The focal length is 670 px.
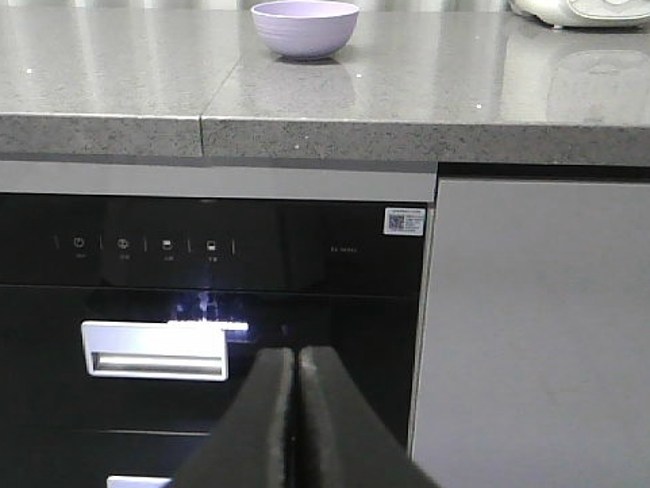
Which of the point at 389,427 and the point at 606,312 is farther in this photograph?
the point at 389,427

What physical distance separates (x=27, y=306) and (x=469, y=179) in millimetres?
492

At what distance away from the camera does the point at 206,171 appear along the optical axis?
25.50 inches

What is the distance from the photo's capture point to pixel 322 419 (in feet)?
0.302

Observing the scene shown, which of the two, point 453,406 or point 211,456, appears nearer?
point 211,456

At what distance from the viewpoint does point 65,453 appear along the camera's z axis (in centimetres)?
83.7

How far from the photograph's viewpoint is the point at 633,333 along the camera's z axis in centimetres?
71.8

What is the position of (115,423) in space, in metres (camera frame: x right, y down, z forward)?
(-0.253, 0.218, 0.812)

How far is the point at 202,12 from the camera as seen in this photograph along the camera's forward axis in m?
1.136

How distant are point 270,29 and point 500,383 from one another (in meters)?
0.483

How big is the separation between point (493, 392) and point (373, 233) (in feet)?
0.792

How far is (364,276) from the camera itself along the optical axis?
70.2cm

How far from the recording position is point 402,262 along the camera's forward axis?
0.692 metres

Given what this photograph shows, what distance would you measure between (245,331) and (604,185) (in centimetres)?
39.3

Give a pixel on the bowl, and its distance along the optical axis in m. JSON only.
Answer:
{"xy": [304, 27], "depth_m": 0.769}

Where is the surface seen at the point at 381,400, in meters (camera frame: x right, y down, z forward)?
(0.065, 0.180, 0.781)

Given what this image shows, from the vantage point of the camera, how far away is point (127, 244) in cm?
69.3
